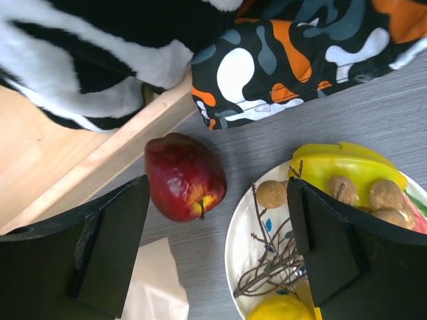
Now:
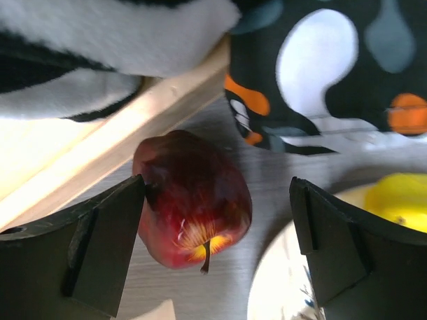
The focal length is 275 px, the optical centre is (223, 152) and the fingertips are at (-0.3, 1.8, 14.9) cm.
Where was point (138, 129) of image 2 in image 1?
[143, 130]
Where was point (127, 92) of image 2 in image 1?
[134, 108]
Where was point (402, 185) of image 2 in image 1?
[310, 147]
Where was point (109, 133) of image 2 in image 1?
[123, 134]
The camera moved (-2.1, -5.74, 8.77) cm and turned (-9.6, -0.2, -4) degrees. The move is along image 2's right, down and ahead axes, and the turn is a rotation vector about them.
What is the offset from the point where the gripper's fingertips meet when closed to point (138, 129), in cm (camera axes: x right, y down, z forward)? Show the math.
Same point in image 1: (143, 130)
Lens distortion: small
Corrected for the turn = (143, 130) rotated by (9.6, 0.2, 4) degrees = (145, 77)
Disparity in y = 77 - 129 = -52 px
Pixels from centre = 77 - 152 = -75 px
Depth = (focal length * move down - pixels from centre * move ahead) / disparity = (275 * (-5.74) - (-75) * 8.77) / (-52) = (-1578.5 - (-657.75)) / (-52) = -920.75 / (-52) = 17.7 cm
Right of the camera = (x - centre x) * depth / focal length = (138 - 223) * 17.7 / 275 = -5.5 cm
Down from the camera = (y - centre y) * depth / focal length = (129 - 152) * 17.7 / 275 = -1.5 cm
Offset = (right, down, depth) - fingertips = (-5.5, -1.5, 17.7) - (-0.3, 1.8, 14.9) = (-5.2, -3.3, 2.8) cm
Between the fingers? no
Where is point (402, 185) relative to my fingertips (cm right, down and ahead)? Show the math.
Same point in image 1: (310, 147)
Lens distortion: small
Corrected for the turn = (310, 147) rotated by (9.6, 0.2, 4) degrees = (314, 107)
Disparity in x = 314 - 402 = -88 px
Pixels from centre = 314 - 223 = 91 px
Depth = (focal length * move right - pixels from centre * move ahead) / disparity = (275 * (-2.1) - 91 * 8.77) / (-88) = (-577.5 - 798.07) / (-88) = -1375.57 / (-88) = 15.6 cm
Right of the camera ~ 10.3 cm
Down from the camera ~ 1.9 cm
Offset = (right, down, depth) - fingertips = (10.3, 1.9, 15.6) - (-0.3, 1.8, 14.9) = (10.6, 0.1, 0.7) cm
Between the fingers? no
